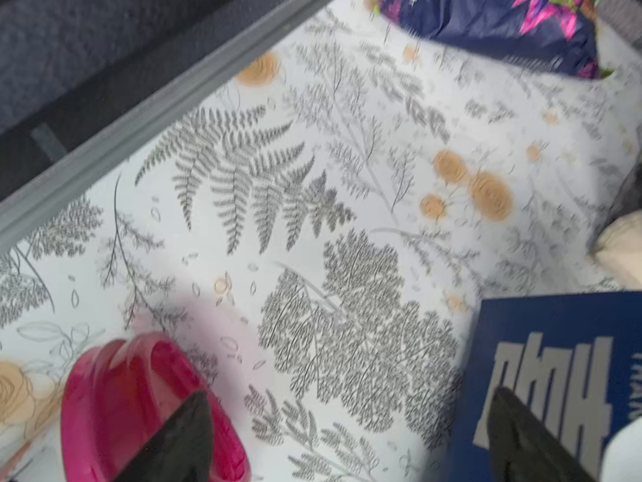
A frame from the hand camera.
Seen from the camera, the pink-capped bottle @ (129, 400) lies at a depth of 14.6 centimetres.
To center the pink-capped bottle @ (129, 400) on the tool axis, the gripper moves 8.0 centimetres to the left and 4.5 centimetres down.
